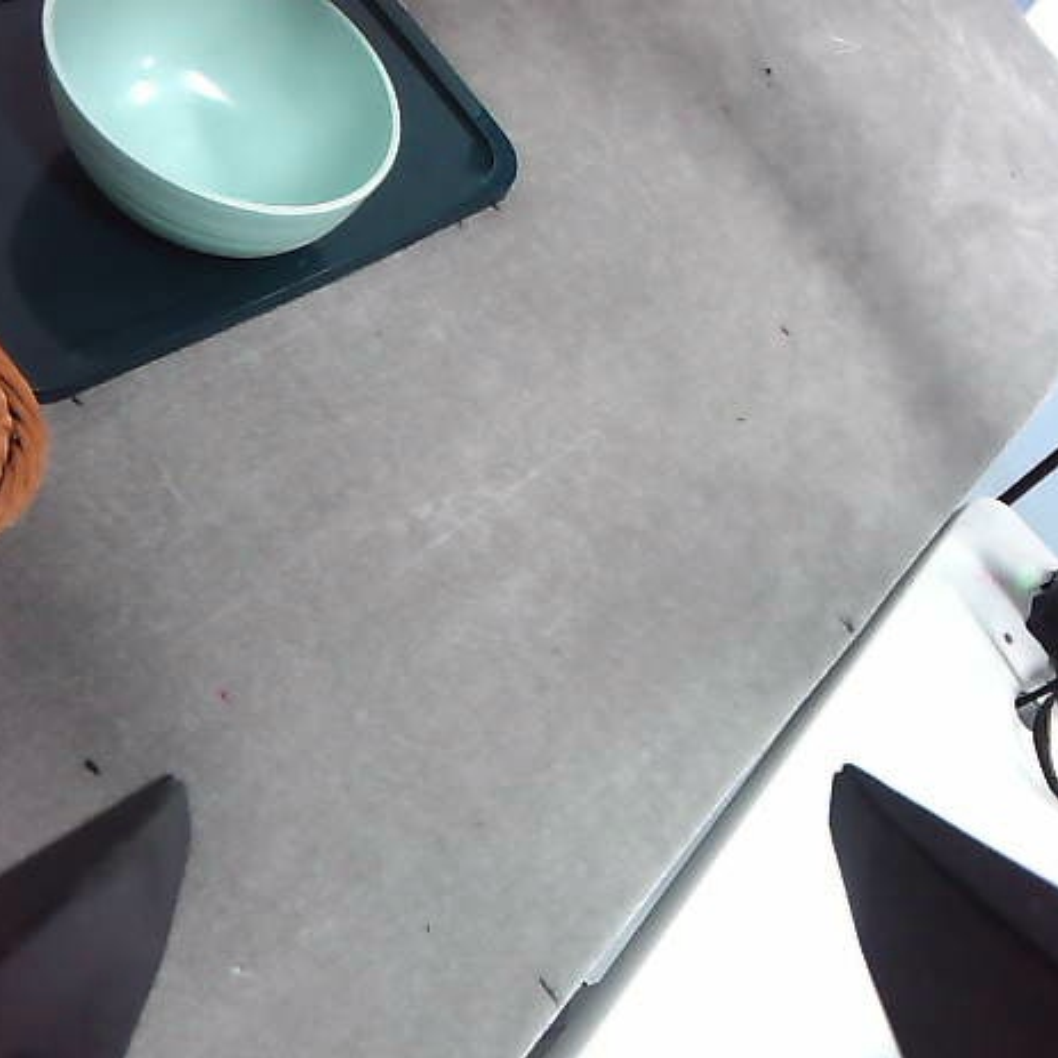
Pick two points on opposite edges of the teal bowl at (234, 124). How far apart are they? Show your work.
True size: about 11.5 cm
Opposite edges: (65, 129), (398, 129)
Size in pixels = 398 - 65 = 333 px
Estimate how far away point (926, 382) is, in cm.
57.5
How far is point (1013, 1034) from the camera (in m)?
0.084
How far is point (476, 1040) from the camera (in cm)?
32.3
